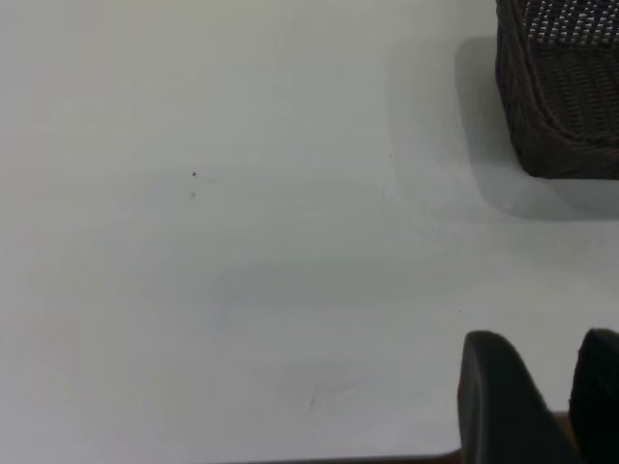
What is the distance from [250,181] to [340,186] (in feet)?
0.247

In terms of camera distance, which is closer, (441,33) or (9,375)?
(9,375)

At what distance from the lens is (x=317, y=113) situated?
0.527 meters

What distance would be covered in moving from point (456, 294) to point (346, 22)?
287 millimetres

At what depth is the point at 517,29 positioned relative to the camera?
18.56 inches

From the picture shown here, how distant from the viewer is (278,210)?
0.484 meters

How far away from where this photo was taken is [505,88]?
52.9 centimetres

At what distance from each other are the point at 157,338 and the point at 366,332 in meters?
0.154

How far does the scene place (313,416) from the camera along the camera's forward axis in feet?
1.360

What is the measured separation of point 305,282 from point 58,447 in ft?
0.666

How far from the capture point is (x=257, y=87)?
53.7cm

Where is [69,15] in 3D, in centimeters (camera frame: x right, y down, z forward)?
(-23.3, -21.1, 56.4)

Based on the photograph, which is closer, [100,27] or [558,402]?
[558,402]

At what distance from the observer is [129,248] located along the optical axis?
0.465 meters

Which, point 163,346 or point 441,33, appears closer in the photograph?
point 163,346

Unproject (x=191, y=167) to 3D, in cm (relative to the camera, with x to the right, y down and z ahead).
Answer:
(-10.4, -6.0, 49.9)

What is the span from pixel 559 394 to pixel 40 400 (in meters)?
0.364

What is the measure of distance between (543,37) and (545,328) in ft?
0.918

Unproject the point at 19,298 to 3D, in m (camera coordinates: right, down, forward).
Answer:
(-0.220, 0.044, 0.444)

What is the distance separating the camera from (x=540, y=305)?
1.494 ft

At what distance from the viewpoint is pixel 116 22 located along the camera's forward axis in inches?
22.14
